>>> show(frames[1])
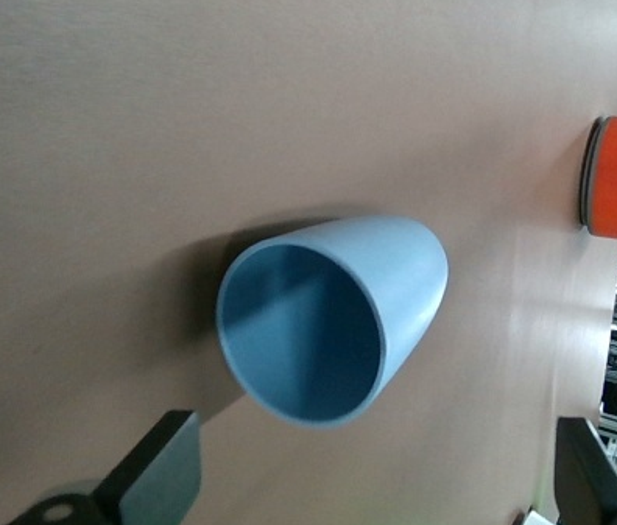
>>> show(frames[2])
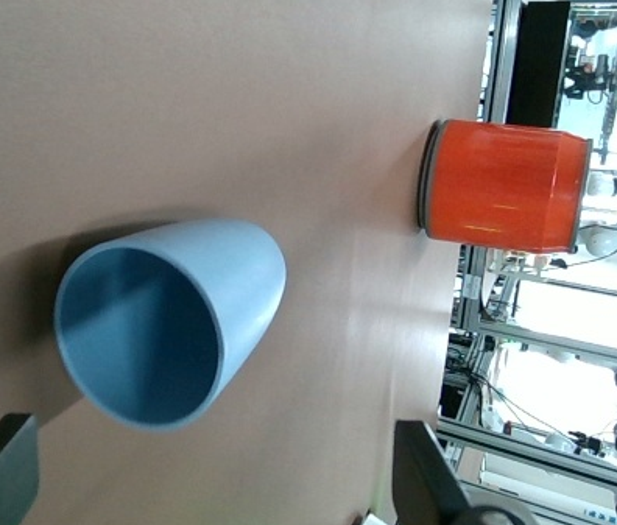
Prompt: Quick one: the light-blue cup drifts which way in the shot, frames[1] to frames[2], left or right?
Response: left

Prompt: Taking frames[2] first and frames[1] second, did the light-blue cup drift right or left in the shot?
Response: right

